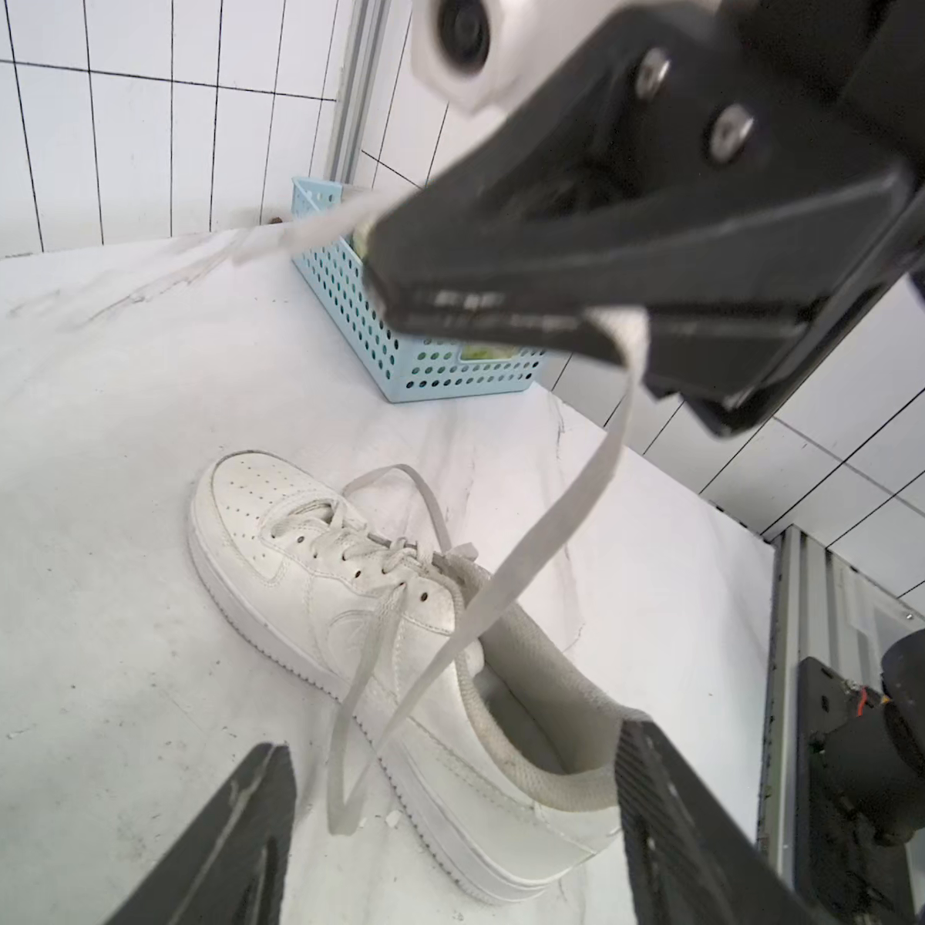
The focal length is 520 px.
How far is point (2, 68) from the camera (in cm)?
39.0
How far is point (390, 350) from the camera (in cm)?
45.5
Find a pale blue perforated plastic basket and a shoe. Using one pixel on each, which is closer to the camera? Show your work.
Pale blue perforated plastic basket: pixel (418, 368), depth ≈ 46.0 cm
Shoe: pixel (495, 746), depth ≈ 20.1 cm
Depths: 20.1 < 46.0
Closer to the camera: shoe
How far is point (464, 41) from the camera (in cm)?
12.0
